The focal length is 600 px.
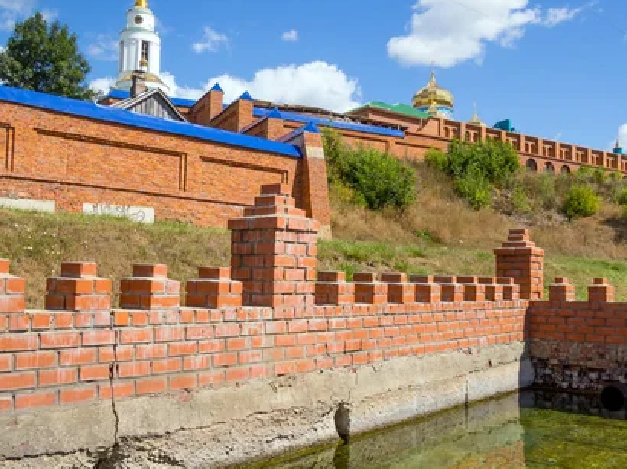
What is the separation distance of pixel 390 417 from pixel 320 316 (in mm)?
1249

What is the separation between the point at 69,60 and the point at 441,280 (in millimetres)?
28595

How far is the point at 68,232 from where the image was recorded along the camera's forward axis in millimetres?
9862

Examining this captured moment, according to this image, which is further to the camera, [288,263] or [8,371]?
[288,263]

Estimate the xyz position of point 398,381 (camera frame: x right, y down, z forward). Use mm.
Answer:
(722, 1244, 5052)

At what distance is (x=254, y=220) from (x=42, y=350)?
63.9 inches

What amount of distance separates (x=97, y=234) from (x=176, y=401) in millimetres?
7283

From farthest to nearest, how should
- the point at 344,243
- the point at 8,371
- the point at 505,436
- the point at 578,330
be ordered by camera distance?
the point at 344,243
the point at 578,330
the point at 505,436
the point at 8,371

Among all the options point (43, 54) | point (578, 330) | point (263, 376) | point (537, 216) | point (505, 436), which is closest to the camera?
point (263, 376)

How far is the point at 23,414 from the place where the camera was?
2.89 meters

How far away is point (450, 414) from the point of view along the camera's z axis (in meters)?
5.51

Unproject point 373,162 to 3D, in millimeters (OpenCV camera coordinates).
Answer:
(2061, -2433, 20325)

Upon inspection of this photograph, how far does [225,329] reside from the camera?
148 inches

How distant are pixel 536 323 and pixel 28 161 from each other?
10.0 m

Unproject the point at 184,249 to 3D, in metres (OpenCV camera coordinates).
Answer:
(-2.24, 0.27, 10.58)

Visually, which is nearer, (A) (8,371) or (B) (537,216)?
(A) (8,371)

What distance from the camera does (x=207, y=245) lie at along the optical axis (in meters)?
11.1

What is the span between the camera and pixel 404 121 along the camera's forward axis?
113 feet

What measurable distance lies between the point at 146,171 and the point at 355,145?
11165 millimetres

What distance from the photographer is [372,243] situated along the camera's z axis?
15006mm

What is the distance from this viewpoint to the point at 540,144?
31.1 m

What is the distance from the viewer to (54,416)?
3000mm

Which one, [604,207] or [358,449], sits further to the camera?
[604,207]
